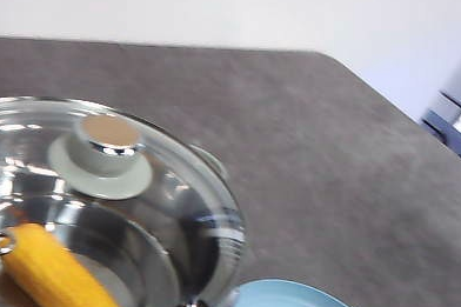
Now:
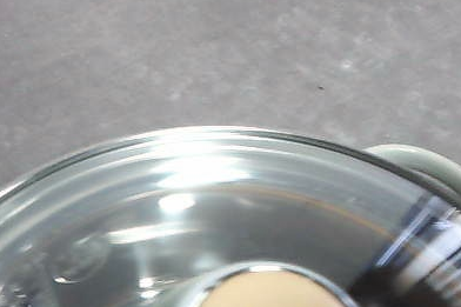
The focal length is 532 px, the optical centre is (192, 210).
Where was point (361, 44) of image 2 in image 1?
[209, 135]
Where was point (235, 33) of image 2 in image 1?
[134, 107]
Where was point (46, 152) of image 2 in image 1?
out of view
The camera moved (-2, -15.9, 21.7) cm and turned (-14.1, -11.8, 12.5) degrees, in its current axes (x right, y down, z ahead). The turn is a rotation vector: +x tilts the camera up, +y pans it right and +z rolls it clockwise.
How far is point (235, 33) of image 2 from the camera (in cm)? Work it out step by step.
Same point in image 1: (134, 107)
Lens distortion: small
Corrected for the turn = (134, 107) rotated by (14.1, 11.8, -12.5) degrees = (206, -33)
Shift in y = -33 - 33 = -66 px
Pixels from centre = -33 - 210 = -243 px
Depth = (focal length * move down - pixels from centre * move ahead) / shift = (532 * (-15.9) - (-243) * 21.7) / (-66) = (-8458.8 - (-5273.1)) / (-66) = -3185.7 / (-66) = 48.3 cm
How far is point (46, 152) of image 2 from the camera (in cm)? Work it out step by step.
Same point in image 1: out of view, so can't triangulate
Depth ~ 39.6 cm
